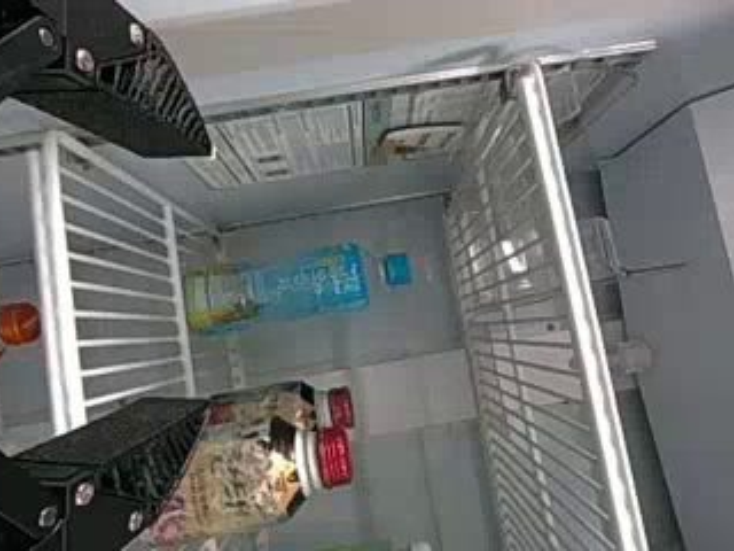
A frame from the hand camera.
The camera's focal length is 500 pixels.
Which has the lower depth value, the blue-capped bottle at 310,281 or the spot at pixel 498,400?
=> Looks like the blue-capped bottle at 310,281.
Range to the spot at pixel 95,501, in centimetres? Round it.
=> That's 11 centimetres.
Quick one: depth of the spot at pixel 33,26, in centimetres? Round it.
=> Estimated at 10 centimetres.
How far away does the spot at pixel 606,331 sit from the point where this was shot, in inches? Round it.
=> 23 inches or so.
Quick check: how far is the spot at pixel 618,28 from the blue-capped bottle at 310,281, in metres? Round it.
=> Straight line: 0.29 metres.
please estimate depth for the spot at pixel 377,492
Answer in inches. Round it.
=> 23 inches or so.
